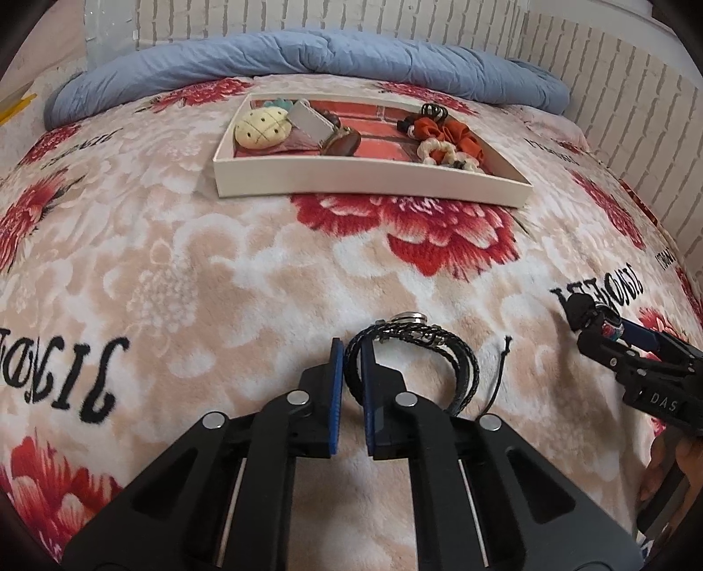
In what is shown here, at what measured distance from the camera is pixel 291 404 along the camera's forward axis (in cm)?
7.2

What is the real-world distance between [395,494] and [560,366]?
0.475 ft

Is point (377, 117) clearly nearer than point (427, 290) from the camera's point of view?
No

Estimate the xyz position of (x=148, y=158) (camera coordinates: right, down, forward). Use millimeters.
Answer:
(-242, -144, 233)

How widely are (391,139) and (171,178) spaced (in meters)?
0.268

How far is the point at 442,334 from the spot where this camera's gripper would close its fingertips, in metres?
0.049

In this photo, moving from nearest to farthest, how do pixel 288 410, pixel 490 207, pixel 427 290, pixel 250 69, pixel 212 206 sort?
1. pixel 288 410
2. pixel 427 290
3. pixel 212 206
4. pixel 490 207
5. pixel 250 69

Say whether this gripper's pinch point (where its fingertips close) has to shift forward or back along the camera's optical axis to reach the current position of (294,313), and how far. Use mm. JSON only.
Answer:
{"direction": "forward", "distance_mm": 19}

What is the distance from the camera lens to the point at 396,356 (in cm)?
14.1

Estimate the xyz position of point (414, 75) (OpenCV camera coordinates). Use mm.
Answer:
(192, -619, 638)

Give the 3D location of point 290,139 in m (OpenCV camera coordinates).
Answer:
(-0.061, -0.141, 0.242)

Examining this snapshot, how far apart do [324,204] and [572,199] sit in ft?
1.430

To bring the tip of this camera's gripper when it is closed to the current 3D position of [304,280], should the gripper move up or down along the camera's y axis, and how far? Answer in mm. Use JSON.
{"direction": "up", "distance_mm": 34}

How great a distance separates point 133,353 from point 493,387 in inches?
8.14

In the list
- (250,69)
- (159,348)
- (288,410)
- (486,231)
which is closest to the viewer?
(288,410)

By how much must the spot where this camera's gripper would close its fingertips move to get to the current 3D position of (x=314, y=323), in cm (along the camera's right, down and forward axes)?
(-2.0, -1.1, 1.7)

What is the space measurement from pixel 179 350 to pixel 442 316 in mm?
156

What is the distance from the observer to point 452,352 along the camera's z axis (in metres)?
0.141

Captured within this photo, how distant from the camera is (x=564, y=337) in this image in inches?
6.34

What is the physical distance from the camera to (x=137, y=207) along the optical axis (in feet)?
0.589

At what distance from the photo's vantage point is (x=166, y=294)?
5.54 inches

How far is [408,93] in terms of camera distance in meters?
0.569

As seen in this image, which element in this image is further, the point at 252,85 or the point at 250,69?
the point at 250,69

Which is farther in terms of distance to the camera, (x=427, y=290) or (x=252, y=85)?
(x=252, y=85)

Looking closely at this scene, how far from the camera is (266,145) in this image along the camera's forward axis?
0.238 metres

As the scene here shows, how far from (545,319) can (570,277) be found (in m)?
0.090

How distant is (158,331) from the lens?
12.5cm
